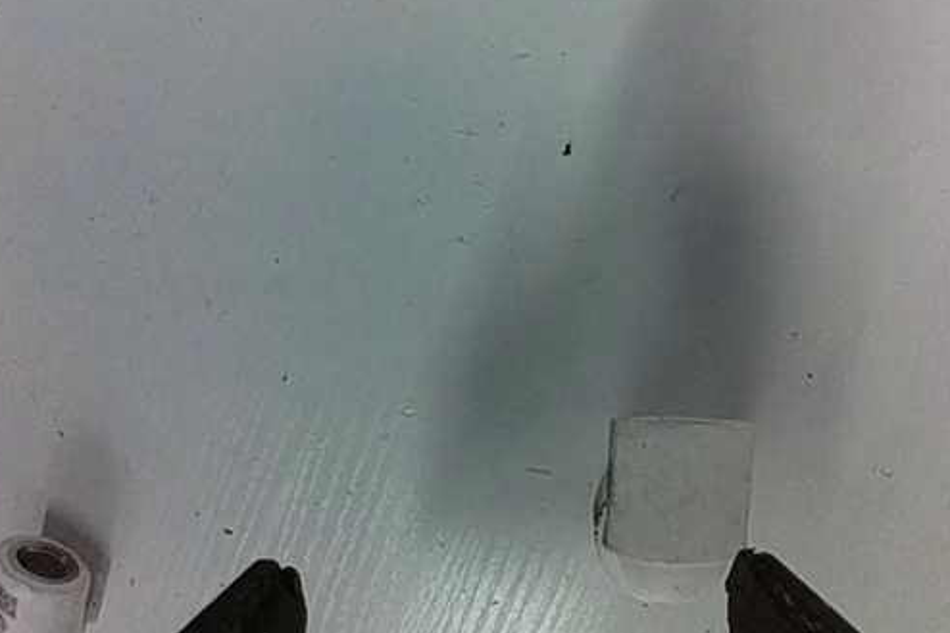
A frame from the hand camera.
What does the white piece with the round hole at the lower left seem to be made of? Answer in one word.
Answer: Plastic
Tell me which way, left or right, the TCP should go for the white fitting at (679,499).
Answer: From what I can see, right.
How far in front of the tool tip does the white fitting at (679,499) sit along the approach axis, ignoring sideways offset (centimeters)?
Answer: Close to 3.4 cm.
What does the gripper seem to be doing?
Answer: reaching for a small object
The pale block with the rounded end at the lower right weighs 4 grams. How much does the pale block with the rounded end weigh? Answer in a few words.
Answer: 4 grams
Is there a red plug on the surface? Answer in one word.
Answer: No
